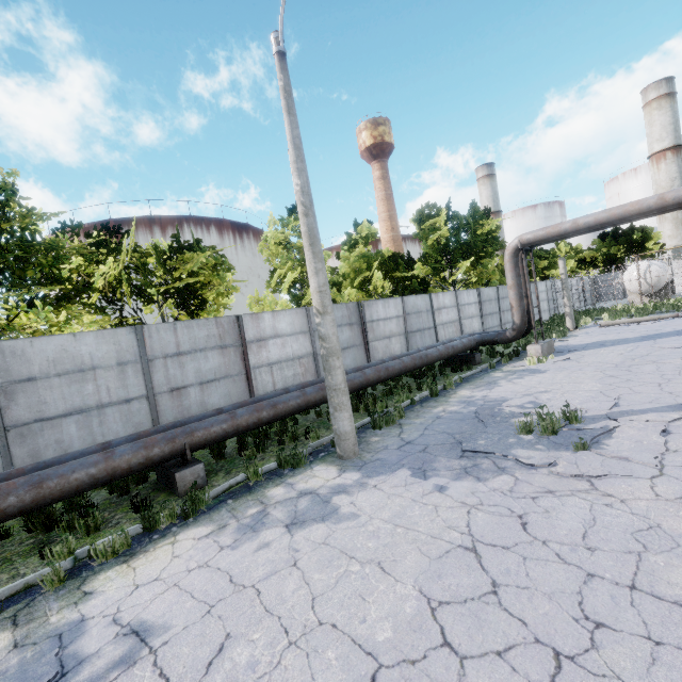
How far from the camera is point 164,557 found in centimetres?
486

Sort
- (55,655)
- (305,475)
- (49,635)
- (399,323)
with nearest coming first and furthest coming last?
1. (55,655)
2. (49,635)
3. (305,475)
4. (399,323)

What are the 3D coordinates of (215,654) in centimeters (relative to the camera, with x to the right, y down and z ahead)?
(-117, 294, 320)

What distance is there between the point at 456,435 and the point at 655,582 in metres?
4.43

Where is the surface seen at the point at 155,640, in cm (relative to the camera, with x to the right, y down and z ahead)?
(-189, 305, 347)

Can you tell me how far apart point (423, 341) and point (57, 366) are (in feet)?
49.4

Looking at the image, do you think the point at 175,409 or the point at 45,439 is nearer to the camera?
the point at 45,439

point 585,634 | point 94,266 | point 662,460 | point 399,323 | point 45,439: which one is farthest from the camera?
point 399,323

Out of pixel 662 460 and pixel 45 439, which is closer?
pixel 662 460

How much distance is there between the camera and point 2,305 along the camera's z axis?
8.99 metres

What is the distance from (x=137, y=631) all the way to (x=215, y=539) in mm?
1501

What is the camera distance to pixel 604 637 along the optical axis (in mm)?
2758

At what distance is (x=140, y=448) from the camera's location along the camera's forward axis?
6418 mm

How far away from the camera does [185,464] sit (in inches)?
279

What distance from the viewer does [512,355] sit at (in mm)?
15773

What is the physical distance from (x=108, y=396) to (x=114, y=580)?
5.19m

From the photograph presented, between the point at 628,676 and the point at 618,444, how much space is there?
441 cm

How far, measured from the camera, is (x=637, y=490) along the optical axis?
15.0ft

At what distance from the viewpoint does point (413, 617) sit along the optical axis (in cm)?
323

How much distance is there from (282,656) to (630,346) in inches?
653

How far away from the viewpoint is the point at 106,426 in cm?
848

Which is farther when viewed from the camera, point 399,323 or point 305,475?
point 399,323

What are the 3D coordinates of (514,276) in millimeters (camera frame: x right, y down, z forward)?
(7526, -2802, 14820)
